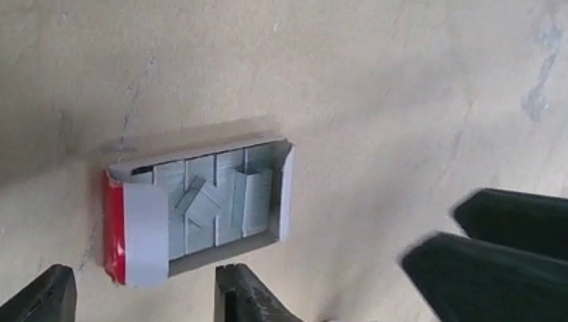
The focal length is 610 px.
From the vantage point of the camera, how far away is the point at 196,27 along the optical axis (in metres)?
0.195

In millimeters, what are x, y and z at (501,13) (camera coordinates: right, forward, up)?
(109, 334, 75)

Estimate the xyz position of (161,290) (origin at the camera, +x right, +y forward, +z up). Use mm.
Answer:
(-44, 212, -46)

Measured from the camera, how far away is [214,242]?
210 mm

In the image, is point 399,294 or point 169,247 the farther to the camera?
point 399,294

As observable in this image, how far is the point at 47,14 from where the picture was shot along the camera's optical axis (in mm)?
158

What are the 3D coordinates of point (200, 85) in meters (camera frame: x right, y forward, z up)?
(-0.028, 0.203, 0.025)

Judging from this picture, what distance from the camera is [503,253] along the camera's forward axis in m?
0.141

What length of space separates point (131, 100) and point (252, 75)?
0.167ft

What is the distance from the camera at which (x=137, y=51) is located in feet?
0.595

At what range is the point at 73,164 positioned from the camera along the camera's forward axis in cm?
17.4

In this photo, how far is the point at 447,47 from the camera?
0.306 meters

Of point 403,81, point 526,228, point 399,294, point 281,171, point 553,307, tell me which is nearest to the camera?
point 553,307

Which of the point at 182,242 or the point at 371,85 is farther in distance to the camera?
the point at 371,85

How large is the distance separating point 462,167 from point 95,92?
23.1 cm

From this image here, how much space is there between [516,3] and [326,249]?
17.2 cm

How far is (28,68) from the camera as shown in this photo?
15.7cm

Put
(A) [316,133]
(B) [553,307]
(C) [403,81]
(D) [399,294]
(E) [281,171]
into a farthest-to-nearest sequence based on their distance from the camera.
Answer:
(D) [399,294] > (C) [403,81] > (A) [316,133] > (E) [281,171] > (B) [553,307]

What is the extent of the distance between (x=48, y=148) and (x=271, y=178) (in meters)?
0.082

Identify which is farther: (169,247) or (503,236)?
(169,247)

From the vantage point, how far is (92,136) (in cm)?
17.7

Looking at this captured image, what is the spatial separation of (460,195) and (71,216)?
237mm

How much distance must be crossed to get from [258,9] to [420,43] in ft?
0.336
